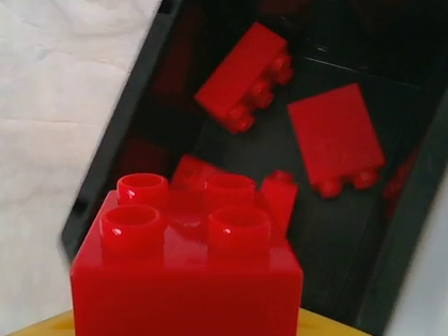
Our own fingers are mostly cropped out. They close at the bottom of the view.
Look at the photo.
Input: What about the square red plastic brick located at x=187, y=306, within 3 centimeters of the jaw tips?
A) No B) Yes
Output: A
